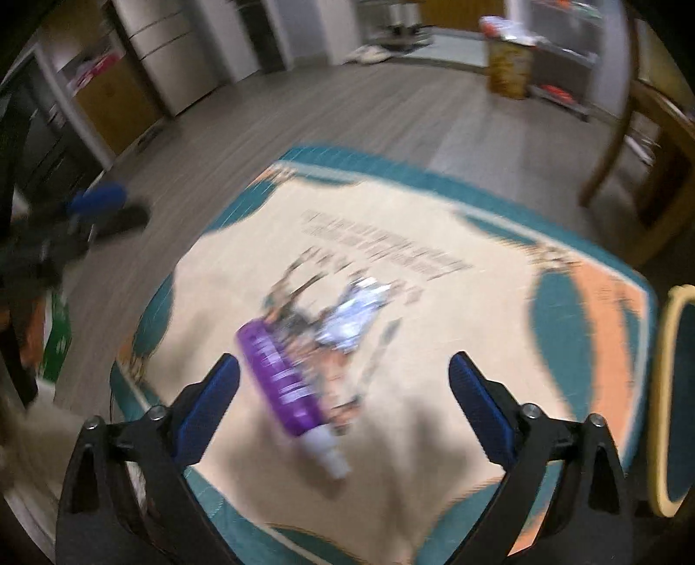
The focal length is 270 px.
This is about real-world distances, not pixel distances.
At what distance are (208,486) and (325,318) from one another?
179 mm

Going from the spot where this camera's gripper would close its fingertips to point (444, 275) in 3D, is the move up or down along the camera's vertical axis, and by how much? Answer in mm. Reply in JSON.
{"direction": "up", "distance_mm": 44}

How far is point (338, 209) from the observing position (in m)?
0.27

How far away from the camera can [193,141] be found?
1128 mm

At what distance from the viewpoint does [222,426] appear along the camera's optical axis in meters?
0.18

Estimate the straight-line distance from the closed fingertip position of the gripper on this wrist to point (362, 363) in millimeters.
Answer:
63

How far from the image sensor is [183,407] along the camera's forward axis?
69 mm

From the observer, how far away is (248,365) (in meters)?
0.18

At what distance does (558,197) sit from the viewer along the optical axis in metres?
0.49

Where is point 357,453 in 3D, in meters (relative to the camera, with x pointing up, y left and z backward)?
(-0.115, -0.008, -0.155)

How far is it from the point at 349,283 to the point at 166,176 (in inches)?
48.69

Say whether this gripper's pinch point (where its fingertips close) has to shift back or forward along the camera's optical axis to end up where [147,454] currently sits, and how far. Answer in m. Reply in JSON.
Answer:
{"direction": "back", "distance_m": 0.085}

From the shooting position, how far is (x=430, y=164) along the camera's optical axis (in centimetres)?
62.0

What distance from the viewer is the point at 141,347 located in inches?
8.97

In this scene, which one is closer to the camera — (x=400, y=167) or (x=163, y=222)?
(x=400, y=167)

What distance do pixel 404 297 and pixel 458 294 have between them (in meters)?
0.04

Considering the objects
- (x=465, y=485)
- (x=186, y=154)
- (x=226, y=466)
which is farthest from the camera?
(x=186, y=154)

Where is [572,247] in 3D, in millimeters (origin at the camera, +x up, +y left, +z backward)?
(36, -220, -187)

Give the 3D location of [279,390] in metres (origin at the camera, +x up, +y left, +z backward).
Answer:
(-0.069, 0.043, -0.160)

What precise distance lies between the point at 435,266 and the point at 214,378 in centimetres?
18.4

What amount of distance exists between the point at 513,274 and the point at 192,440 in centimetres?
23.8

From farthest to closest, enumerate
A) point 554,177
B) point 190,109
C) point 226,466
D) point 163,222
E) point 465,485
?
point 190,109 → point 163,222 → point 554,177 → point 226,466 → point 465,485

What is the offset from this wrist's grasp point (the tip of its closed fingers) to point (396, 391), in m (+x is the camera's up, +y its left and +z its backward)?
(-0.038, -0.035, -0.044)

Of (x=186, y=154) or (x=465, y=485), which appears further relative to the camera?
(x=186, y=154)

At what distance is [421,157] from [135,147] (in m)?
2.34

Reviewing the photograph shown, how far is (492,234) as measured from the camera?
215 millimetres

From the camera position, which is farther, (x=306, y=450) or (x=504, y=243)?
(x=504, y=243)
